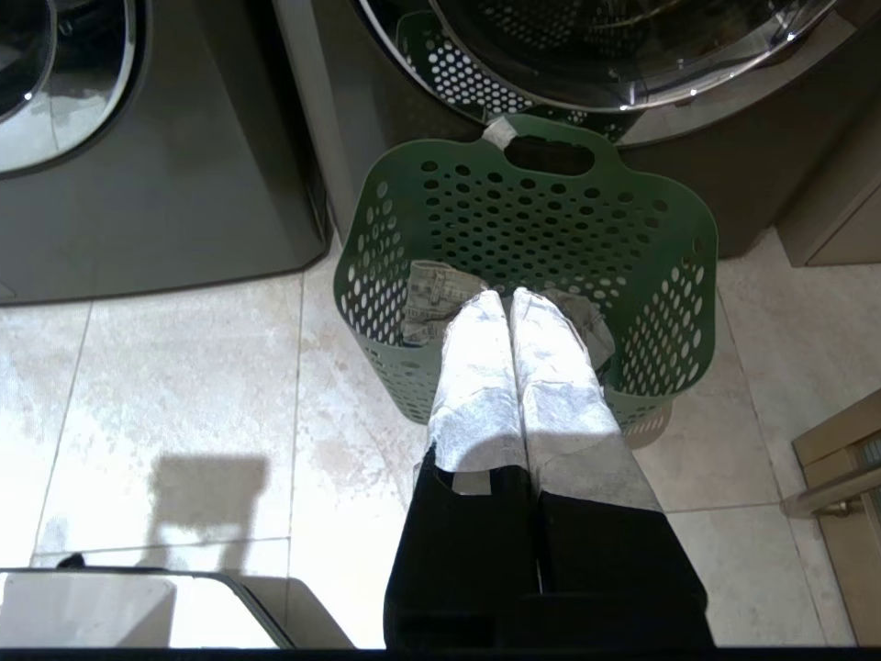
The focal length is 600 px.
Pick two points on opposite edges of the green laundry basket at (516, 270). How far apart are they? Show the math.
Actual span ≈ 39.4 cm
Edges: (338, 264), (714, 277)
Apparent span = √((714 - 338)² + (277 - 264)²) = 376 px
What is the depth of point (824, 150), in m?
0.78
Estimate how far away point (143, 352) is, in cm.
90.0
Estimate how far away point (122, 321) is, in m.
0.92
